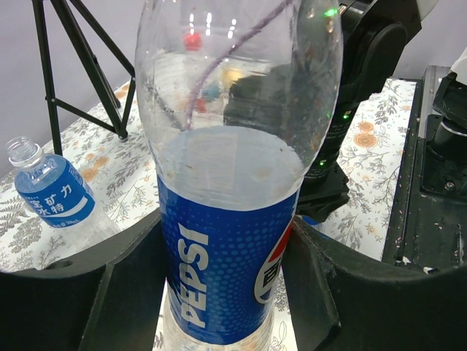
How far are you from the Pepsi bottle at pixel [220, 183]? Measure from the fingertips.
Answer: About 70 millimeters
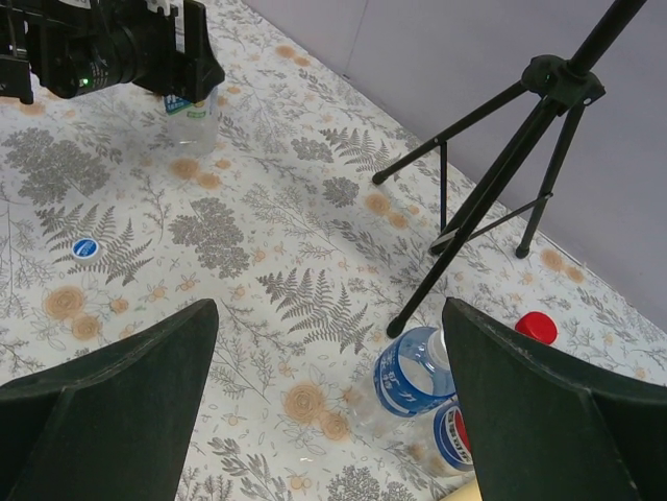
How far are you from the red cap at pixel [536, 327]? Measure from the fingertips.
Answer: About 274 millimeters
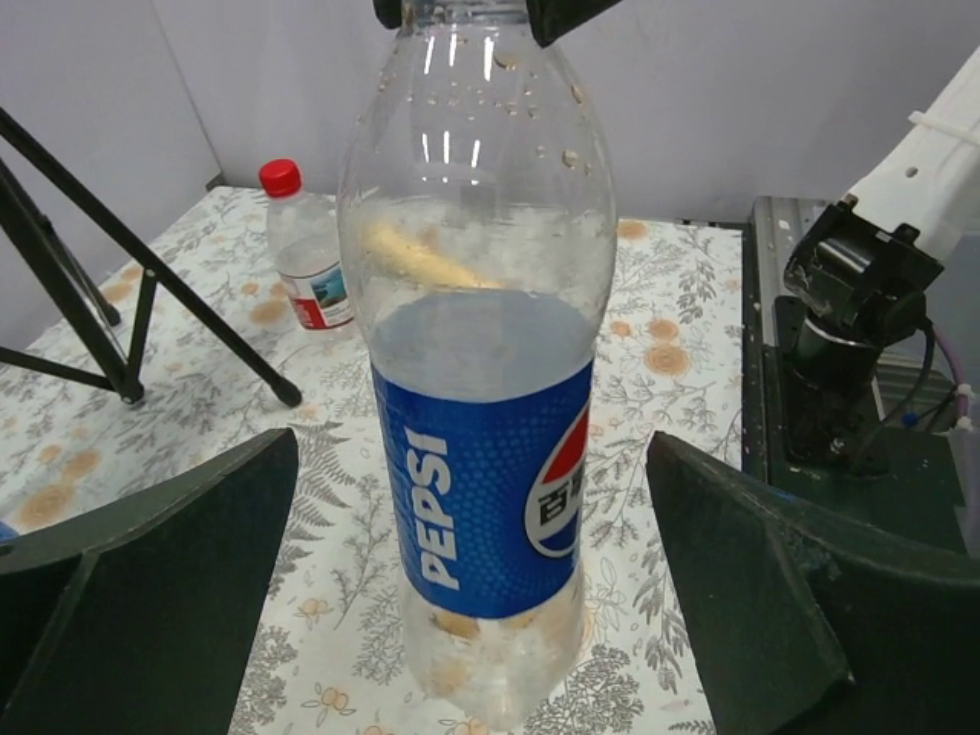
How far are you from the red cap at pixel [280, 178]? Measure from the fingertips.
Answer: About 397 millimeters
